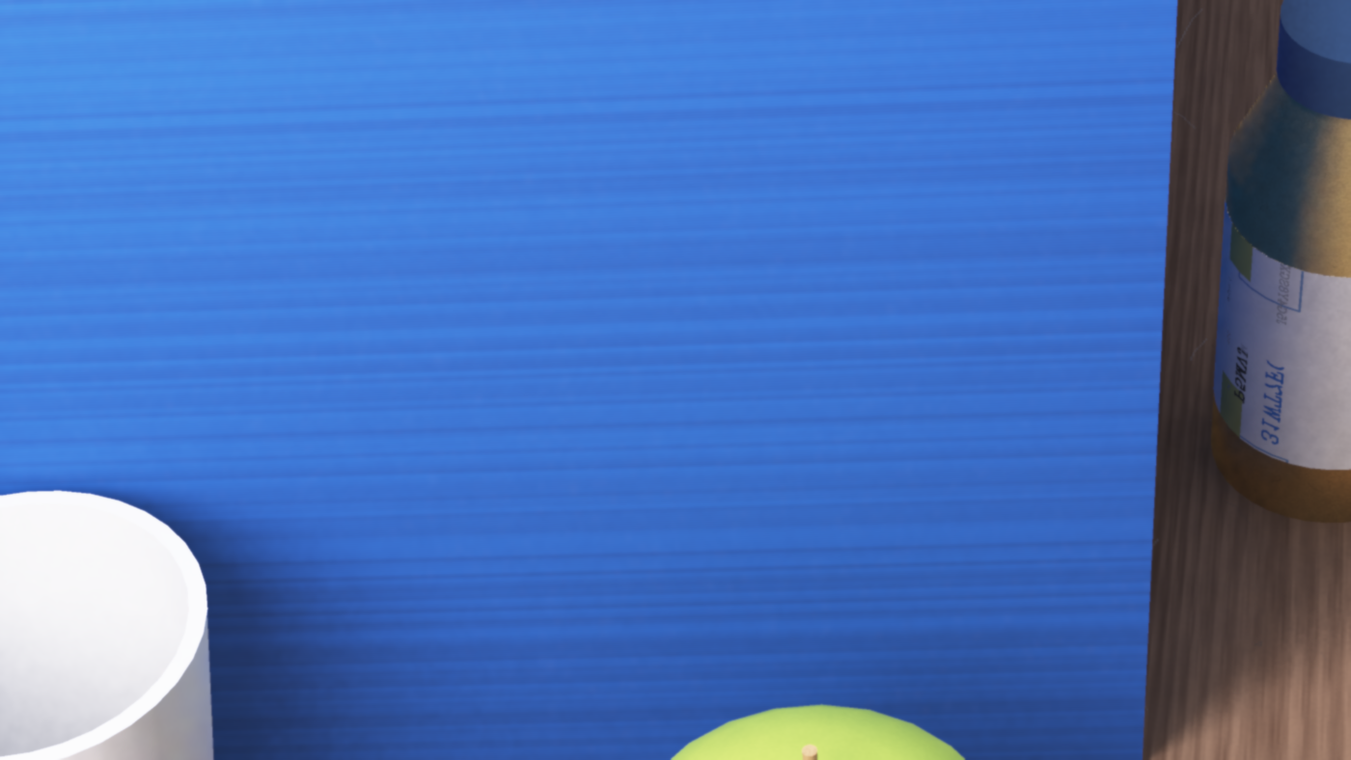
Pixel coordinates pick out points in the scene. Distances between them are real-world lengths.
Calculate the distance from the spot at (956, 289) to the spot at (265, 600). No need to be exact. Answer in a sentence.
The vector from the spot at (956, 289) to the spot at (265, 600) has a length of 145 millimeters.
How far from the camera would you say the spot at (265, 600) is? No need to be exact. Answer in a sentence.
The spot at (265, 600) lies at roughly 631 millimeters from the camera.
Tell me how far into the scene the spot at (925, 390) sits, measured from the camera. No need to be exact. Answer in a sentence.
The spot at (925, 390) has a depth from the camera of 593 millimeters.
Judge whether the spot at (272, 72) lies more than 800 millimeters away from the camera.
No
